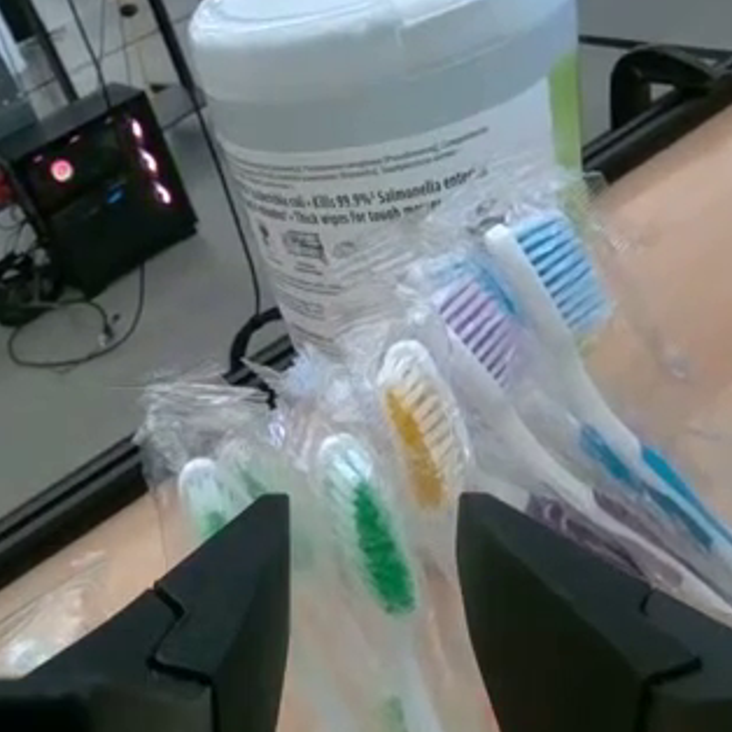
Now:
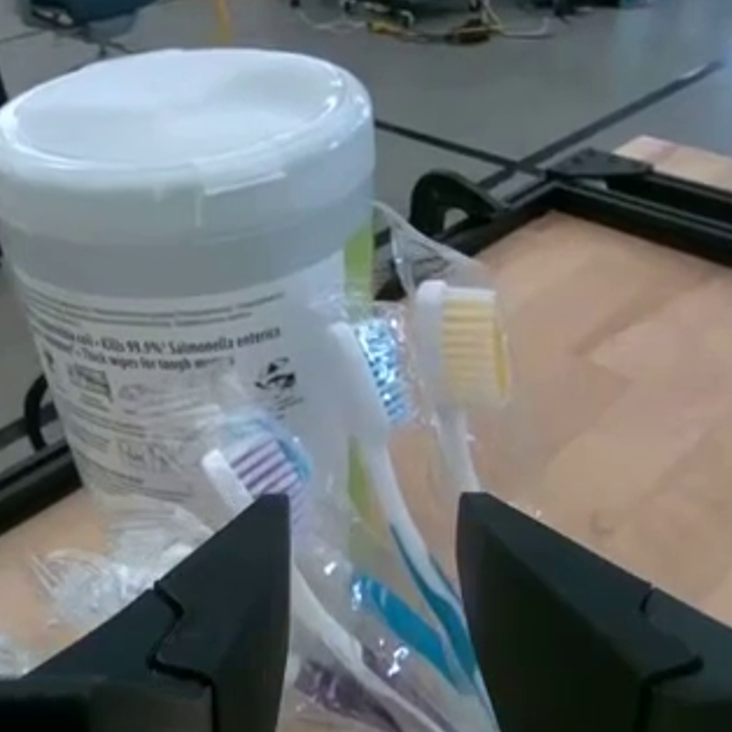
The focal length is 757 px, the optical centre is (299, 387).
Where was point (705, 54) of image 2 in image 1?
out of view
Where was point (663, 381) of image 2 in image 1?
out of view
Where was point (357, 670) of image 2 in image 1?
[588, 510]
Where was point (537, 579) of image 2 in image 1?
on the gripper
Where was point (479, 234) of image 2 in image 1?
[693, 107]
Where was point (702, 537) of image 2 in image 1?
out of view
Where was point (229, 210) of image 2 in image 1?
[429, 41]
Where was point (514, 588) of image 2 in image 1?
on the gripper
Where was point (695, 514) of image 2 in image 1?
out of view
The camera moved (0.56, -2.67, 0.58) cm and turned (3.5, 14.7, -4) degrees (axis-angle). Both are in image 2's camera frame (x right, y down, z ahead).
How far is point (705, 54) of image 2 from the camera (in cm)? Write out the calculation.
Same point in image 1: out of view, so can't triangulate
Depth: about 342.7 cm
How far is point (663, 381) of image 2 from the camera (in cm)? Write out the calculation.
Same point in image 1: out of view, so can't triangulate
Depth: about 42.5 cm
